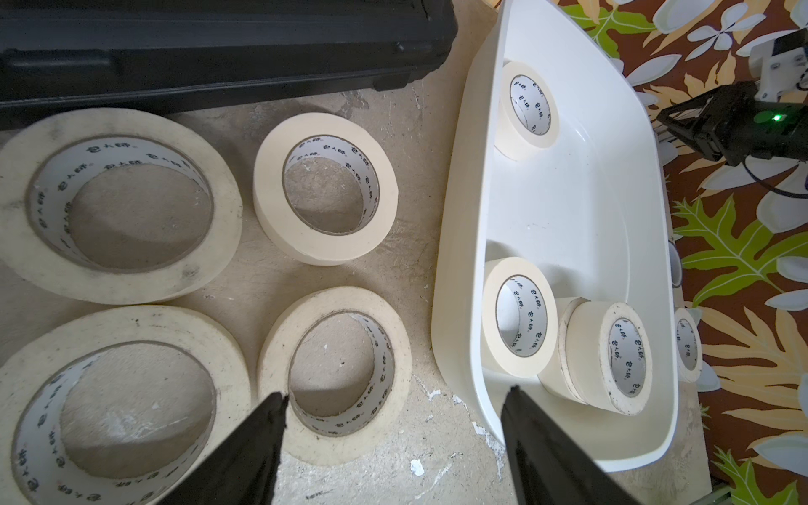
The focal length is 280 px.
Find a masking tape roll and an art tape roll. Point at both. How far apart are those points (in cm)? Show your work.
Masking tape roll: pixel (324, 440), depth ~ 19.3 cm
Art tape roll: pixel (315, 134), depth ~ 22.8 cm
Offset in the image plane ~ 21.0 cm
Depth offset = 22.8 - 19.3 = 3.5 cm
Total distance = sqrt(offset in the image plane**2 + depth offset**2) = sqrt(21.0**2 + 3.5**2) = 21.3 cm
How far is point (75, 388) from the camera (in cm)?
16.7
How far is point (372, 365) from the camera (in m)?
0.254
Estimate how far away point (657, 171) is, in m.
0.410
